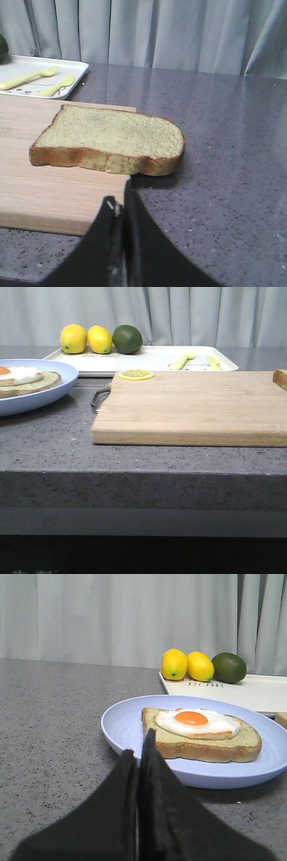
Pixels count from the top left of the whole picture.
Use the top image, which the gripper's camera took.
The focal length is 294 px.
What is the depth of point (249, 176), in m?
0.308
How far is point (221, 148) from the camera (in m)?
0.363
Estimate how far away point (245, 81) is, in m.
0.685
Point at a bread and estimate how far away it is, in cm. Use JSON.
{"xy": [112, 140], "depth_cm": 28.4}
